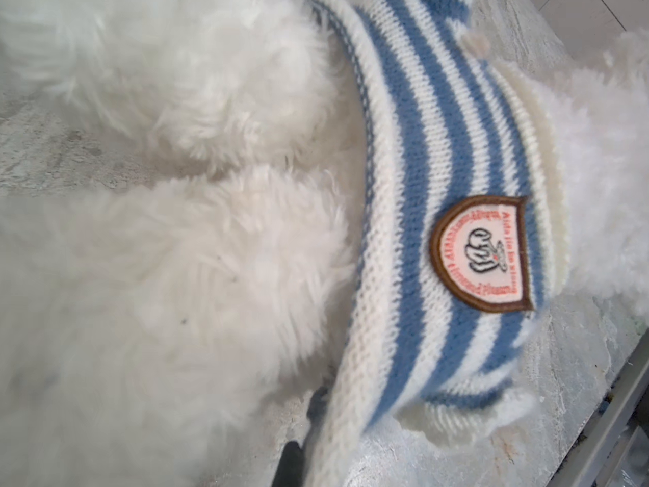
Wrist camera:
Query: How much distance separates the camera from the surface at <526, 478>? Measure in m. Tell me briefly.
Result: Relative to the camera, the surface at <526, 478> sits at a depth of 0.220 m.
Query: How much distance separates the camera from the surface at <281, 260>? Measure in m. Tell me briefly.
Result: Relative to the camera, the surface at <281, 260> sits at a depth of 0.089 m.
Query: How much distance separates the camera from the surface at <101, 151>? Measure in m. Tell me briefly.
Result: Relative to the camera, the surface at <101, 151> sits at a depth of 0.183 m.
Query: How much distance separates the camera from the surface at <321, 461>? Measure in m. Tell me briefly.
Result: Relative to the camera, the surface at <321, 461> sits at a depth of 0.068 m.
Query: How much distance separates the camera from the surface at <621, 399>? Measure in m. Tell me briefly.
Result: Relative to the camera, the surface at <621, 399> sits at a depth of 0.286 m.
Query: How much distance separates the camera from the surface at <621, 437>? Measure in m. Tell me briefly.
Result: Relative to the camera, the surface at <621, 437> sits at a depth of 0.268 m.
